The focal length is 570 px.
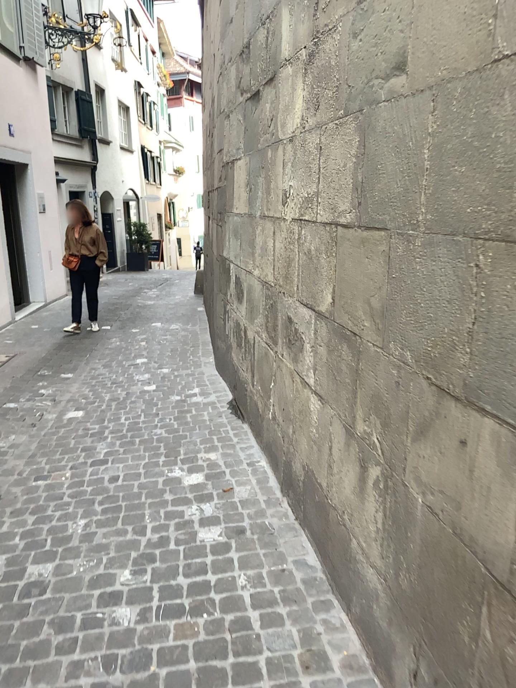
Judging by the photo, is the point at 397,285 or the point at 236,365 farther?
the point at 236,365

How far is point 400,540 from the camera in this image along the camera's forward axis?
5.30ft

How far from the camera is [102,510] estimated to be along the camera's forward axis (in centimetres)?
282

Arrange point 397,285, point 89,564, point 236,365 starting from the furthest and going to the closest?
point 236,365 → point 89,564 → point 397,285

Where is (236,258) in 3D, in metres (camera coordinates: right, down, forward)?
(-0.14, -0.54, 3.95)

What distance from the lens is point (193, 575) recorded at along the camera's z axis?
2309 mm

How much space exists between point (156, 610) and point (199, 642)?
0.24m

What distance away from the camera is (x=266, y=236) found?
3102 mm

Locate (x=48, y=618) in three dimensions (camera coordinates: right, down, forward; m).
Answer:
(-0.76, 1.03, 2.09)

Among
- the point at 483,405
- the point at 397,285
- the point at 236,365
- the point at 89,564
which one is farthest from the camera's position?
the point at 236,365

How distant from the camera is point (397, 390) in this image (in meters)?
1.61

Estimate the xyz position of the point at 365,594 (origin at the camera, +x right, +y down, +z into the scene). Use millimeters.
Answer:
(355, 842, 1879)

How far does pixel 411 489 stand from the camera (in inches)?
60.6

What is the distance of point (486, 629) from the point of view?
1211 millimetres

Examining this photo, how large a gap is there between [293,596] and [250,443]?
4.67 ft

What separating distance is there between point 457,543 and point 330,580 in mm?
1012

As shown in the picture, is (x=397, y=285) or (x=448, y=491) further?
(x=397, y=285)

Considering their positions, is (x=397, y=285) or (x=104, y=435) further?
(x=104, y=435)

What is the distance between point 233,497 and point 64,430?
5.07 ft

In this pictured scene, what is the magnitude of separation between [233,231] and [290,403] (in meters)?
1.69

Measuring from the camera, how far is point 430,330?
143 cm

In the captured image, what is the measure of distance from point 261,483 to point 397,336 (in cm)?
166

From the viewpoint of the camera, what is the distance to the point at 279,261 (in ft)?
9.43
